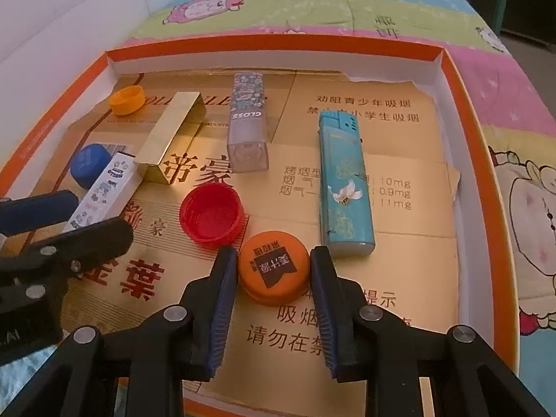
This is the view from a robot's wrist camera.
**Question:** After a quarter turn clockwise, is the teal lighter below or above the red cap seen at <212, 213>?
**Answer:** below

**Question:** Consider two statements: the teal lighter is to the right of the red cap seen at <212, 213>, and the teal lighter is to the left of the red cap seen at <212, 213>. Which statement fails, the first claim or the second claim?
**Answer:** the second claim

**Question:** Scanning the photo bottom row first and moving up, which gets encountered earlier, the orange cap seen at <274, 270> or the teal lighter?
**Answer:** the orange cap

